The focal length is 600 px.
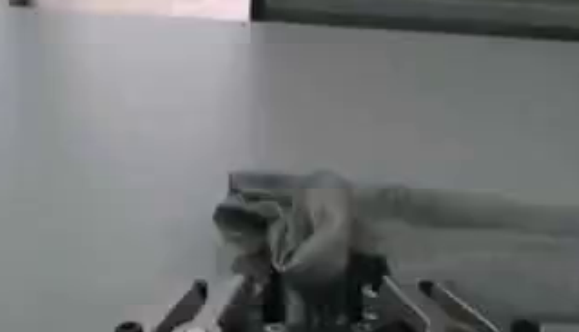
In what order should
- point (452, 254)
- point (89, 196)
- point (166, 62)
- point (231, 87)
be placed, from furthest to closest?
point (166, 62) > point (231, 87) > point (89, 196) > point (452, 254)

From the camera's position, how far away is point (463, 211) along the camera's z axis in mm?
267

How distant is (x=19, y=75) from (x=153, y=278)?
0.25 meters

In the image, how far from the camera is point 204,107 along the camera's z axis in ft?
1.22

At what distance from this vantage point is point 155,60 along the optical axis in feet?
1.47

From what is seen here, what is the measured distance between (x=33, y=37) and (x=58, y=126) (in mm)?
193

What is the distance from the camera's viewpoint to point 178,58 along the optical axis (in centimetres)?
45.8

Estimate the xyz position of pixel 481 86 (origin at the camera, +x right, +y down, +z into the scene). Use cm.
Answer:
(14.5, -6.1, 45.5)

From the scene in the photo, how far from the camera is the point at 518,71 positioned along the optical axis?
19.58 inches

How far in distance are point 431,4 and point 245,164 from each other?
2.966 ft

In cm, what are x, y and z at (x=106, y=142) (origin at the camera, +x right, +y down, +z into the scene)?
(-9.8, -1.3, 31.7)

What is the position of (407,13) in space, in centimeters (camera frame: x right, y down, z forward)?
(22.0, -28.7, 111.4)

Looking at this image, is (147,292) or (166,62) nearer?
(147,292)

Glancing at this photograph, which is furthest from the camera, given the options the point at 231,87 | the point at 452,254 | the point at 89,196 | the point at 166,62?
the point at 166,62

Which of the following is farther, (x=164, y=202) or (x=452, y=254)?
(x=164, y=202)

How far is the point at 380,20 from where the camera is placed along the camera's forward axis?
4.162ft

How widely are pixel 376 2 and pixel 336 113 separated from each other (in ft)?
2.60

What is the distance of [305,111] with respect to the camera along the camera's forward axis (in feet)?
1.25

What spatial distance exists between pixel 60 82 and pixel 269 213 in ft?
0.72

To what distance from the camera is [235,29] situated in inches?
21.63

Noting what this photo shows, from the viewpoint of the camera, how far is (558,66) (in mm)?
525

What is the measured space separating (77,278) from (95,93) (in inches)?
7.58
